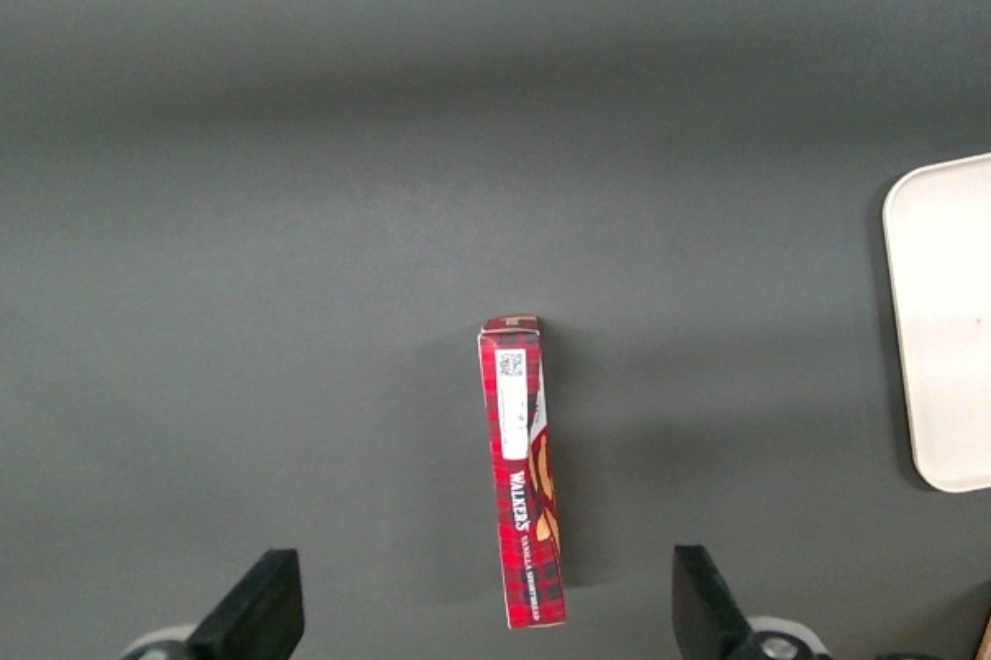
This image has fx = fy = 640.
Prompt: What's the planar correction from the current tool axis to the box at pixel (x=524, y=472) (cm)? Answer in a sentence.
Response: To line the gripper up with the box at pixel (x=524, y=472) in its own frame, it should move 1.1 centimeters to the right and 7.3 centimeters down.

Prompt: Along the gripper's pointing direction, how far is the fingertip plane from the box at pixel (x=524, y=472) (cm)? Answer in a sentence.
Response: To be level with the box at pixel (x=524, y=472), the gripper must still advance 25.0 centimeters.

